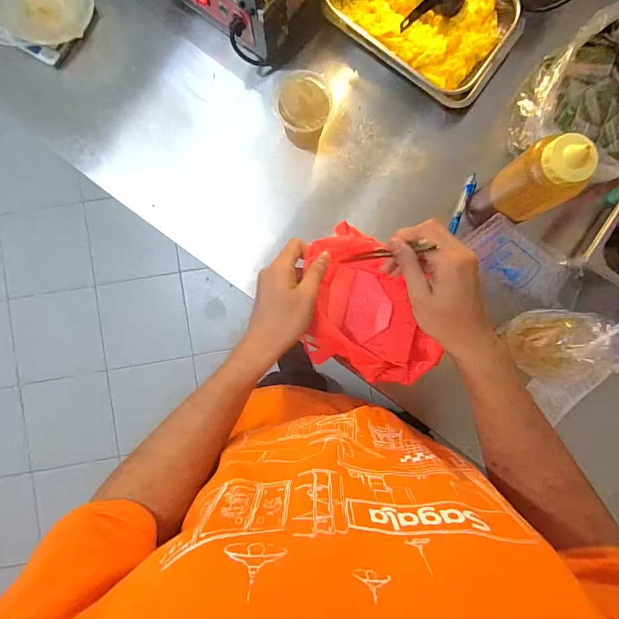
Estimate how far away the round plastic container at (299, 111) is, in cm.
63.2
